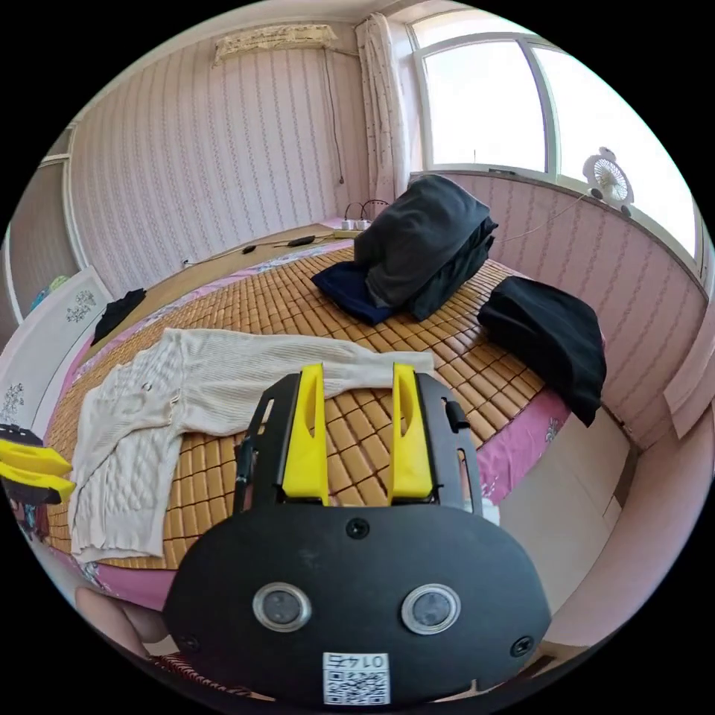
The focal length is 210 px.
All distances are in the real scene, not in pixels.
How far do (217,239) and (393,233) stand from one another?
184.4 cm

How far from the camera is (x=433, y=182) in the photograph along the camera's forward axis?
0.387 metres

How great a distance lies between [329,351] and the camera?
1.242 feet

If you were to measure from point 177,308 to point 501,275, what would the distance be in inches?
52.22

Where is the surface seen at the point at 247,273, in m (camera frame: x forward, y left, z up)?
(0.869, 0.514, 0.433)

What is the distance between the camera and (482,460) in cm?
22.5

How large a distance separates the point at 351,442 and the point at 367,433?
0.026m

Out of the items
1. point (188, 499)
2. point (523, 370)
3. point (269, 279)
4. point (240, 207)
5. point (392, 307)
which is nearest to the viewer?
point (188, 499)

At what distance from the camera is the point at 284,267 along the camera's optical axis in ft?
2.711

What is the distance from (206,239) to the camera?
4.542 feet

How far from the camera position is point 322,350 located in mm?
382

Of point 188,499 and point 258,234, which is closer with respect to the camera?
point 188,499

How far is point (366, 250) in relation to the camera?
51.7cm

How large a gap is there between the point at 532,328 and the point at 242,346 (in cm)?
58.6

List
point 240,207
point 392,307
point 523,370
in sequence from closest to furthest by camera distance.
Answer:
point 523,370 < point 392,307 < point 240,207

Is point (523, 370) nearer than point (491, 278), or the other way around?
point (523, 370)

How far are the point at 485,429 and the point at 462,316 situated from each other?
0.898 ft

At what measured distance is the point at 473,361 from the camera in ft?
1.109

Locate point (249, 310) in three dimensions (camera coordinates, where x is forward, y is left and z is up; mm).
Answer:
(589, 329, 168)

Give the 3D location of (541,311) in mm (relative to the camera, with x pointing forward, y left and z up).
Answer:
(308, -366, 104)

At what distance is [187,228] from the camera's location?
1.226 m

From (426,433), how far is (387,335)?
0.350 m
